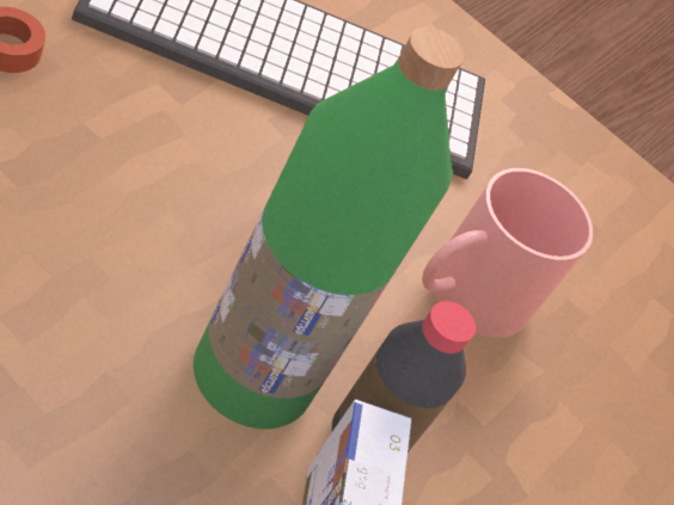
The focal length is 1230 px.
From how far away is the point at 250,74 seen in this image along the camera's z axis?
1.02 m

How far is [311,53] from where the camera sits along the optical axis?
1062 millimetres

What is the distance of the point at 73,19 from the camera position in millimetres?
1003

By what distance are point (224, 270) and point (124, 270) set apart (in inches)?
2.95

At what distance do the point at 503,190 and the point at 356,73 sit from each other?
0.648ft

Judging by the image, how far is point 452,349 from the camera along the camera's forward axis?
751mm

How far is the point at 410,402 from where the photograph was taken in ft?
2.54

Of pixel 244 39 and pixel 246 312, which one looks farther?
pixel 244 39

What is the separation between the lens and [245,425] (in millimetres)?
820

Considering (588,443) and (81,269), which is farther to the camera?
(588,443)

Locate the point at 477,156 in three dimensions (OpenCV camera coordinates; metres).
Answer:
(0.123, -0.084, 1.082)

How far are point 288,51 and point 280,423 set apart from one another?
1.204 ft

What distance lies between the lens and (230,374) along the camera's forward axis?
791 mm

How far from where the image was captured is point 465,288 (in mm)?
927

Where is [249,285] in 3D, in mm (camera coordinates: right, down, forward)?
(-53, 20, 743)

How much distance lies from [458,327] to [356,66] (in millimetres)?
388

